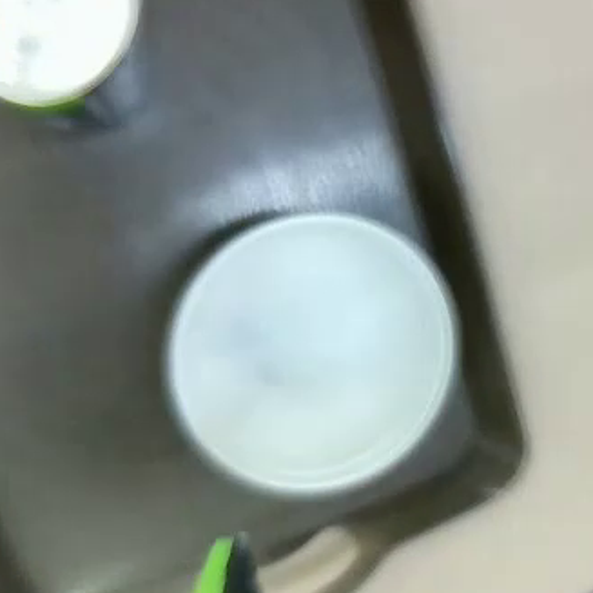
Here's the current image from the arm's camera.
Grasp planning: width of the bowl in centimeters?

14

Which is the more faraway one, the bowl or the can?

bowl

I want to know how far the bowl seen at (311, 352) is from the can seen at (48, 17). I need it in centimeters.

20

